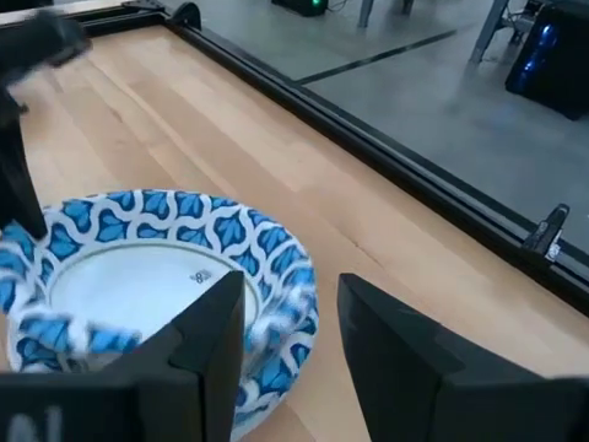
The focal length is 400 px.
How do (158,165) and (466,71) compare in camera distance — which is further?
(466,71)

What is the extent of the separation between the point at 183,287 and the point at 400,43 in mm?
3131

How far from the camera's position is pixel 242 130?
0.48m

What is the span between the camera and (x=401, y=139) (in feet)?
6.86

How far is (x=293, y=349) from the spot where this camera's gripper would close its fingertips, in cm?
12.9

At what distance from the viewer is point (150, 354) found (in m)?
0.06

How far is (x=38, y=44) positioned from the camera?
0.18 metres

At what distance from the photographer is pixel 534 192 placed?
1.89 meters

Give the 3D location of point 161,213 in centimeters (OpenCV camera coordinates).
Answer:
(-10.3, -0.6, 29.8)

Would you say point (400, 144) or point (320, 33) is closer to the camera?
point (400, 144)

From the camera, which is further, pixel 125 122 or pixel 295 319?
pixel 125 122

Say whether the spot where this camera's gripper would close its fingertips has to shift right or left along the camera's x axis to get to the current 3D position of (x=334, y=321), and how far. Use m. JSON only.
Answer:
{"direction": "right", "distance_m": 0.030}

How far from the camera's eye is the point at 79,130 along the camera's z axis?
452mm

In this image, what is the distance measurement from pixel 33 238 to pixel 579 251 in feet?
6.25

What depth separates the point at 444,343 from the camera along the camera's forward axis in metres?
0.07

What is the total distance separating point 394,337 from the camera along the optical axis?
2.94 inches

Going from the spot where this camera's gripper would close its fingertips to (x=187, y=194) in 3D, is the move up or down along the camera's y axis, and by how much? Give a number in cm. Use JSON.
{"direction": "up", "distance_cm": 3.8}

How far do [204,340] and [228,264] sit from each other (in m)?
0.24

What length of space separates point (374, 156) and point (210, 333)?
405 mm

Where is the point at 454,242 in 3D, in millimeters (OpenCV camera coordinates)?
(148, 20, 384)

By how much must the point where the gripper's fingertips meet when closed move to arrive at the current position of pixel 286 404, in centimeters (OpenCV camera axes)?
(-0.6, 10.1, 14.9)

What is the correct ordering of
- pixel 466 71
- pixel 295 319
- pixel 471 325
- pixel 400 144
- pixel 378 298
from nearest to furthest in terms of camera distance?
pixel 378 298 → pixel 295 319 → pixel 471 325 → pixel 400 144 → pixel 466 71

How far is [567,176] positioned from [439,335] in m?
2.32

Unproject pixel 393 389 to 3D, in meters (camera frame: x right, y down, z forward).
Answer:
(0.018, 0.032, 0.076)

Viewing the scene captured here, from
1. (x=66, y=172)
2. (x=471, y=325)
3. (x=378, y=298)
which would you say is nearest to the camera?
(x=378, y=298)

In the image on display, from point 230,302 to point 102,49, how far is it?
0.68 m

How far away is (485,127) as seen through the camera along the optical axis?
2.26m
